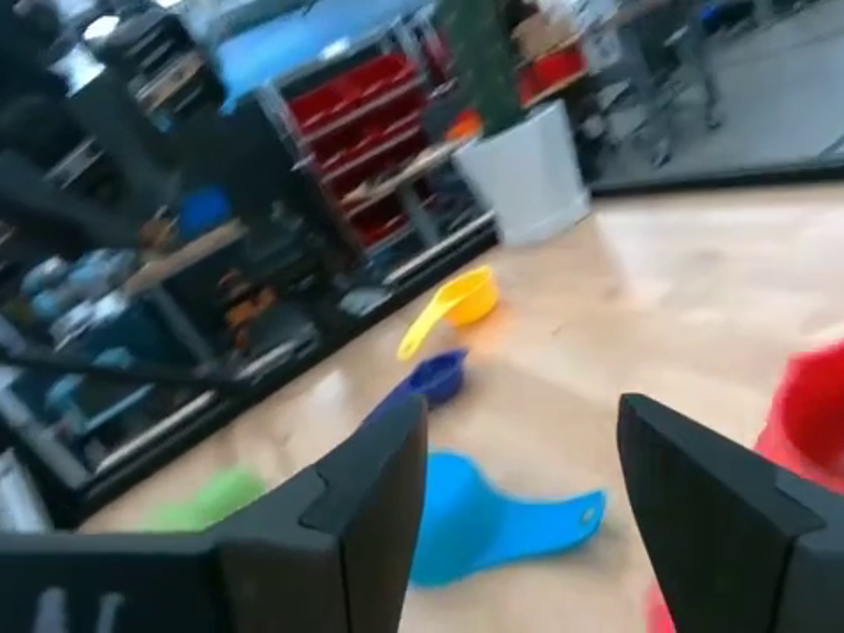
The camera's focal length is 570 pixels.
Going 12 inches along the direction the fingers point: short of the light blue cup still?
nope
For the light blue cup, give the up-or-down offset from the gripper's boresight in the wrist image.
down: 6.1 inches
